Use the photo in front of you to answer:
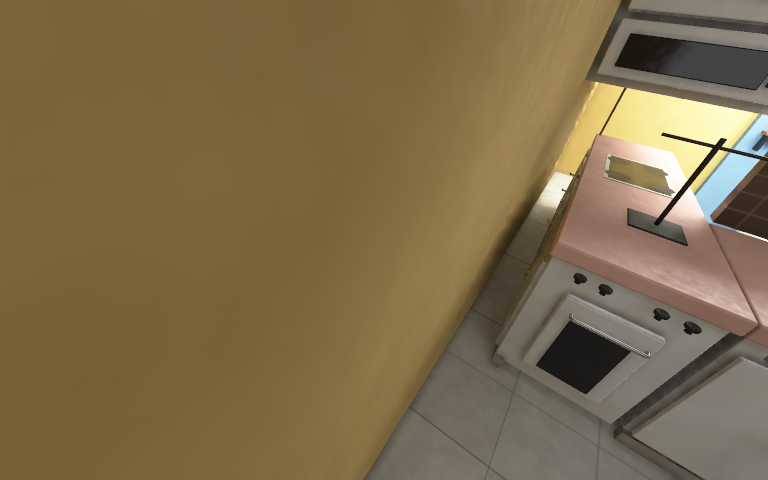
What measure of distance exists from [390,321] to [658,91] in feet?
7.358

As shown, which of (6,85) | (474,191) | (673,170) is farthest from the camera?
(673,170)

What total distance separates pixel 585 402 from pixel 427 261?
168.2 centimetres

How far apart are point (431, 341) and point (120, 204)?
1.220 meters

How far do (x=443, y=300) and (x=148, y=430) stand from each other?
0.904 metres

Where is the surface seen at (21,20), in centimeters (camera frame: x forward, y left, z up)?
(9.3, 11.2, 6.8)

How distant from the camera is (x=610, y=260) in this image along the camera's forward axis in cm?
128.3

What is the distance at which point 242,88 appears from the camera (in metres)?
0.157

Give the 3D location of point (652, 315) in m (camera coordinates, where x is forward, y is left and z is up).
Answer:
(1.284, -1.144, -0.322)

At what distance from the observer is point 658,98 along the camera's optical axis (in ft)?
12.894

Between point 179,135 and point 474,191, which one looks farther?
point 474,191

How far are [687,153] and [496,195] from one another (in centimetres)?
482.6

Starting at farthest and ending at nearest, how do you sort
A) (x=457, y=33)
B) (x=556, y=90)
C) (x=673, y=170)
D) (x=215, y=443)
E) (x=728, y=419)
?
(x=673, y=170)
(x=728, y=419)
(x=556, y=90)
(x=457, y=33)
(x=215, y=443)

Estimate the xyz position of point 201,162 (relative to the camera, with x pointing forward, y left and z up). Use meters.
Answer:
(0.156, 0.095, 0.040)

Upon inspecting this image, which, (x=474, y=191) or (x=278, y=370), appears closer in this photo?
(x=278, y=370)

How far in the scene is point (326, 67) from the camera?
197 mm

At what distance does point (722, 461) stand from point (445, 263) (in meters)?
1.698

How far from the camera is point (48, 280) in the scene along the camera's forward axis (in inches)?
4.93

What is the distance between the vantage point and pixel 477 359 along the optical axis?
1.908m

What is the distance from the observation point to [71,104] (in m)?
0.109

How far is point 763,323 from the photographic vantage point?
1081 millimetres

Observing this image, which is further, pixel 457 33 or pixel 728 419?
pixel 728 419

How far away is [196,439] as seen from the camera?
0.821ft
